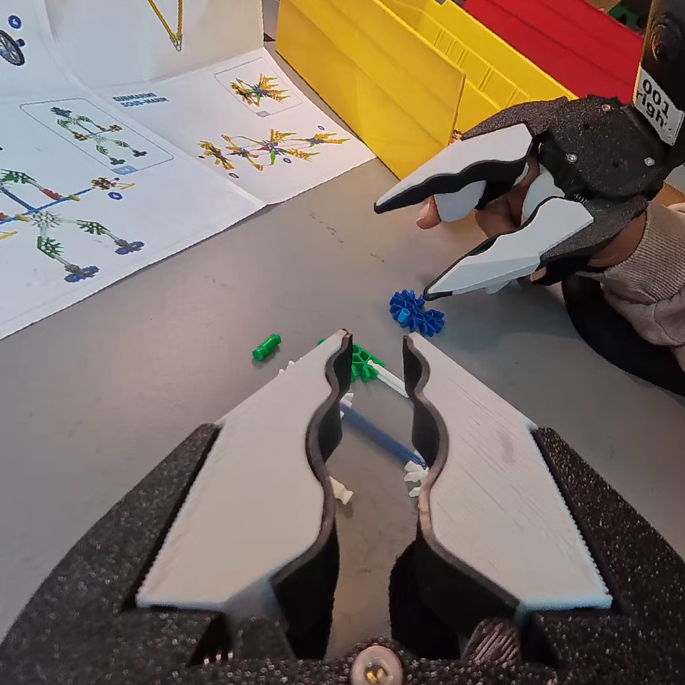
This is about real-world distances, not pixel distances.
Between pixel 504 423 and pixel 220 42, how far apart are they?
1.440ft

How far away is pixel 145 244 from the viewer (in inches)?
10.28

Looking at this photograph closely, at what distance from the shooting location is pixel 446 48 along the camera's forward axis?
0.58 m

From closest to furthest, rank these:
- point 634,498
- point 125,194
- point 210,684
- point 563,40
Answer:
point 210,684
point 634,498
point 125,194
point 563,40

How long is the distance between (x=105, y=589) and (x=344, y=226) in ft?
1.01

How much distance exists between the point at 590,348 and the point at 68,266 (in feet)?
1.15

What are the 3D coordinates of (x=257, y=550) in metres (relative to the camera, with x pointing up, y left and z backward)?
(-0.033, 0.013, -0.069)

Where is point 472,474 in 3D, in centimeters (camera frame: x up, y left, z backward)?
(-2.5, -2.5, -8.1)

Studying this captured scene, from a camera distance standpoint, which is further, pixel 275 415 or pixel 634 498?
pixel 634 498

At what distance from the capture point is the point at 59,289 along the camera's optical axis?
22.0 cm

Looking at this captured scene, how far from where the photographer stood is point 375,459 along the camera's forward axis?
0.688 feet

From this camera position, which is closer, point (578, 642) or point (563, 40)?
point (578, 642)

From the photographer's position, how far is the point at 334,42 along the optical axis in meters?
0.46

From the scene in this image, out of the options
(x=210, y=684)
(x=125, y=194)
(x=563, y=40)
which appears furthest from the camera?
(x=563, y=40)

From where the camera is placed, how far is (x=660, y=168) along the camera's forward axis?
254 mm

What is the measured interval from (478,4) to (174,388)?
70.8 centimetres

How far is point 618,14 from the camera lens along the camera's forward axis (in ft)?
12.07

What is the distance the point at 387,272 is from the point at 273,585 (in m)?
0.28

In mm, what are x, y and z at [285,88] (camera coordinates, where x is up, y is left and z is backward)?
(232, 49, -459)

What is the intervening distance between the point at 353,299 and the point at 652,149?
0.633 feet

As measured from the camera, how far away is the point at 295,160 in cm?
38.8

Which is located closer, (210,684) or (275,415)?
(210,684)

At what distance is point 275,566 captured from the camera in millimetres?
66
